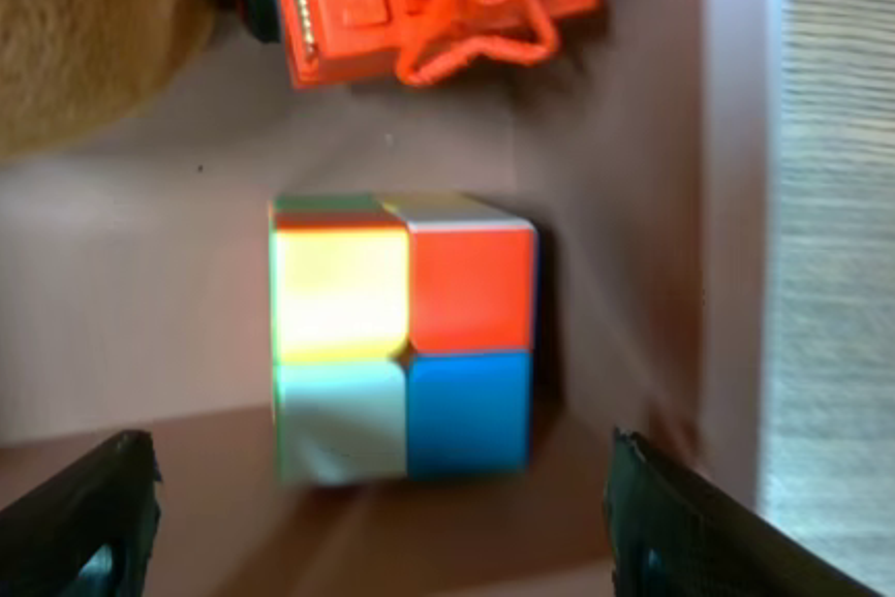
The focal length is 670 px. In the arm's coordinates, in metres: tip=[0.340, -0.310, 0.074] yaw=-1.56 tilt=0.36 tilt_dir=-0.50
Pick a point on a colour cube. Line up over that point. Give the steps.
Colour cube: at (399, 269)
Going straight down, the gripper lands at: (326, 313)
Gap right in the image ≈ 0.010 m
Gap up in the image ≈ 0.020 m
Image right, in the arm's axes = (cos(yaw), sin(yaw)) = (cos(-1.56), sin(-1.56)) = (0.011, -1.000)
Image up, in the arm's axes = (-sin(yaw), cos(yaw)) = (1.000, 0.011)
Move = gap right × image right + gap up × image up = 0.010 × (0.011, -1.000) + 0.020 × (1.000, 0.011) = (0.020, -0.010) m
Target = tip + move = (0.340, -0.310) + (0.020, -0.010) = (0.360, -0.320) m
Distance to move = √(0.020² + (-0.010)²) = 0.022 m
Lined up before the move (within 0.02 m)? 0.022 ≥ 0.02, so no
